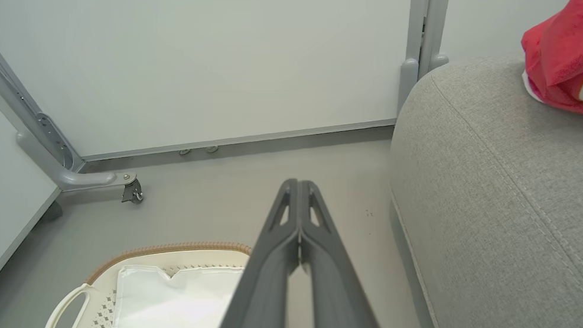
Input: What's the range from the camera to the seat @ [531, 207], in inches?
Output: Around 9.1 inches.
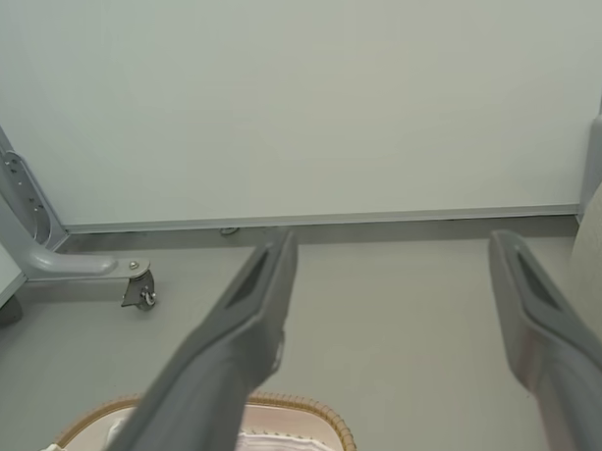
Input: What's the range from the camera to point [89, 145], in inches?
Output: Around 33.9 inches.
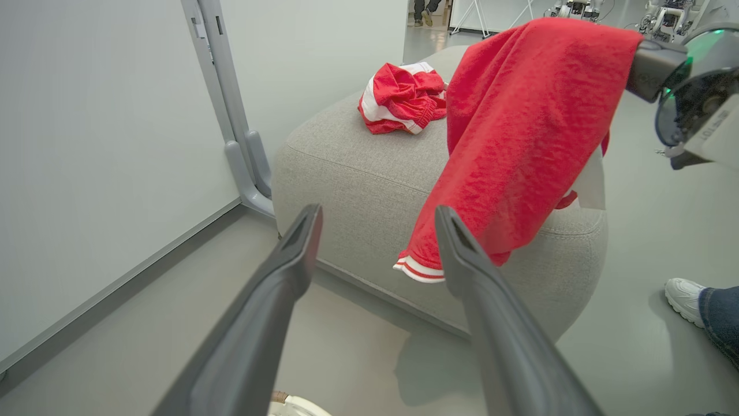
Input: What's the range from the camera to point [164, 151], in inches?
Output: Around 22.2 inches.
